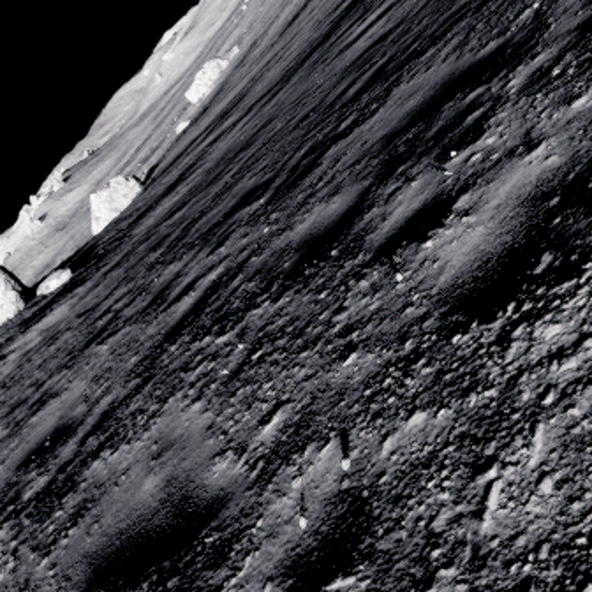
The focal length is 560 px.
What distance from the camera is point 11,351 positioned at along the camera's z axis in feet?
51.7

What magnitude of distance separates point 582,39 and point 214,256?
15.4 ft

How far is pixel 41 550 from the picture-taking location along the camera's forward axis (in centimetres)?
440

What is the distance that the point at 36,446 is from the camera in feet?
22.9

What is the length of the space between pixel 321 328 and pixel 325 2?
105 feet

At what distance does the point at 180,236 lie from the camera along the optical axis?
412 inches

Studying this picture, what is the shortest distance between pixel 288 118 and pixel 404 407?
9.73 meters

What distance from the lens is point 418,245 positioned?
3.34m

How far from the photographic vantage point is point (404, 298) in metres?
3.05

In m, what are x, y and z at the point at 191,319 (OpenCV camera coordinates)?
(-1.11, 0.23, 5.87)

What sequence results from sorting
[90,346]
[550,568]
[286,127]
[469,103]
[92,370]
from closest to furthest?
[550,568]
[469,103]
[92,370]
[90,346]
[286,127]

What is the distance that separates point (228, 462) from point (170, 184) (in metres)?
20.5

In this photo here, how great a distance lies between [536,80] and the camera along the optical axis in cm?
373

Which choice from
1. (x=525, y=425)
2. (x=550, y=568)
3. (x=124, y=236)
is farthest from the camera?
(x=124, y=236)

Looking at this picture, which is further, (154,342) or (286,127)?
(286,127)

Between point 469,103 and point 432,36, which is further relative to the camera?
point 432,36

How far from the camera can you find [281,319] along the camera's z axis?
13.4 feet

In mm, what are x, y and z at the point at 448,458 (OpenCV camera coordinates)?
(537, 575, 2091)

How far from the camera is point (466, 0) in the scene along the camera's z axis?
700 cm

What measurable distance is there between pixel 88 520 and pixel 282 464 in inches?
82.6

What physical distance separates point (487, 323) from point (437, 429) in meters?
0.52

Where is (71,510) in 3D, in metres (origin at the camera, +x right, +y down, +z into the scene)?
(-1.82, 1.70, 4.54)

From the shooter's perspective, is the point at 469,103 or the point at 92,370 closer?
the point at 469,103
